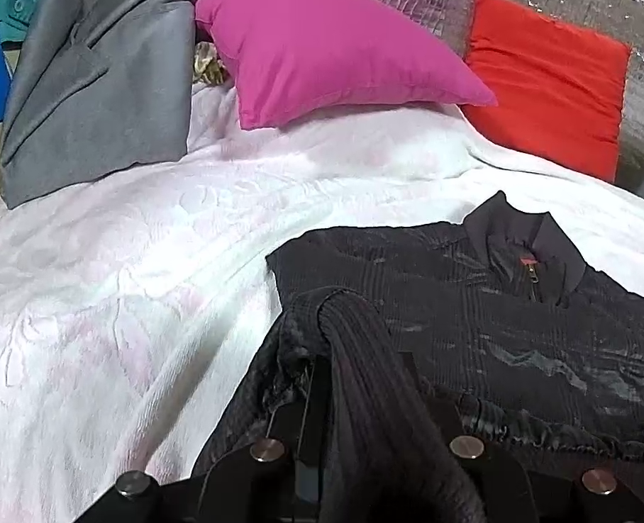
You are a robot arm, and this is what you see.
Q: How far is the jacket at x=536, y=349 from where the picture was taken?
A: Approximately 32.5 centimeters.
